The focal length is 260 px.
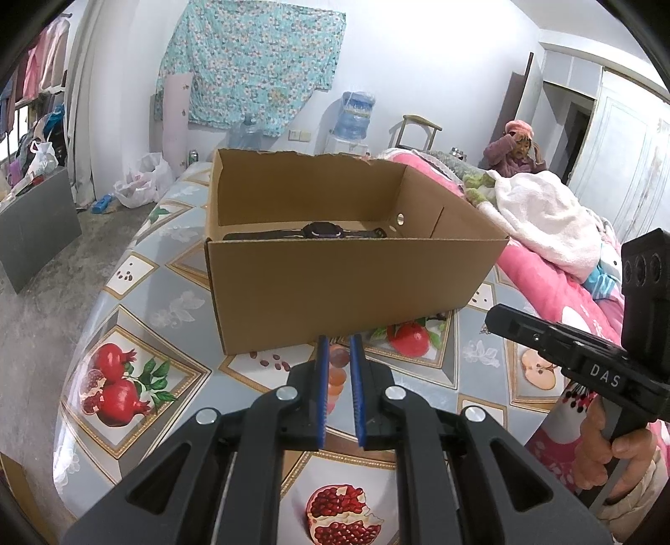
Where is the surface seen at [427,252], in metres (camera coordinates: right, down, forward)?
(0.071, -0.023, 0.188)

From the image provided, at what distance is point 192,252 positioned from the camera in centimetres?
27.8

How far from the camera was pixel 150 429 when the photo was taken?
0.13 meters

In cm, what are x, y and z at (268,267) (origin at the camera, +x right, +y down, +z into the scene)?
(-3.9, -0.9, 14.6)

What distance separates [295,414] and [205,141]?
2.10m

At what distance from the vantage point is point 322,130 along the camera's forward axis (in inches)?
70.08

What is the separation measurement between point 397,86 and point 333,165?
1.96 meters

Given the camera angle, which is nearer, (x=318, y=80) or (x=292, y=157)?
(x=292, y=157)

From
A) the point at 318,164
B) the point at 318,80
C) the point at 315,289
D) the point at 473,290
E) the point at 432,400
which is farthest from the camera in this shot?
the point at 318,80

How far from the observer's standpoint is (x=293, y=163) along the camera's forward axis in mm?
311

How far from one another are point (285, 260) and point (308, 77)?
199.0 cm

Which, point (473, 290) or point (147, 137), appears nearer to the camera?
point (473, 290)

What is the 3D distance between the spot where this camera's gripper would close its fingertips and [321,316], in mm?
70

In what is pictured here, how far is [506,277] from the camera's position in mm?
367

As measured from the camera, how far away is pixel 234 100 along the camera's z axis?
1427 mm

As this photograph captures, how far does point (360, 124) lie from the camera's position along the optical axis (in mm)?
1630

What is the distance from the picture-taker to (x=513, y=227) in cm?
48.7

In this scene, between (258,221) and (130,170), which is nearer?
(258,221)

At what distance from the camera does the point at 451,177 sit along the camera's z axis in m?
0.73

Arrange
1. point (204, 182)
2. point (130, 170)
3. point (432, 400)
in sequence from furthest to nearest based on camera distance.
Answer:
point (130, 170), point (204, 182), point (432, 400)

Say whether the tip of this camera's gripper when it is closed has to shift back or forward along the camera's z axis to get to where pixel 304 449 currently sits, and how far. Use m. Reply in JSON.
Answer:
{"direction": "back", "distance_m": 0.064}

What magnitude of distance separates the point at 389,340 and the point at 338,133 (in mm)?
1869

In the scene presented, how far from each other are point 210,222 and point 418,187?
0.32m

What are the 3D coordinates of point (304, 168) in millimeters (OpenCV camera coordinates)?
(-42, -153, 322)

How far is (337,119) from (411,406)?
212.2 cm

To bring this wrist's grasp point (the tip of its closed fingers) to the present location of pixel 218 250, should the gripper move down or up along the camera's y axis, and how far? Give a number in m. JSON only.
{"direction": "up", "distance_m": 0.052}

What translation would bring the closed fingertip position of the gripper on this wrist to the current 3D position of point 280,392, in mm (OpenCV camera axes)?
(-18, 1, -53)
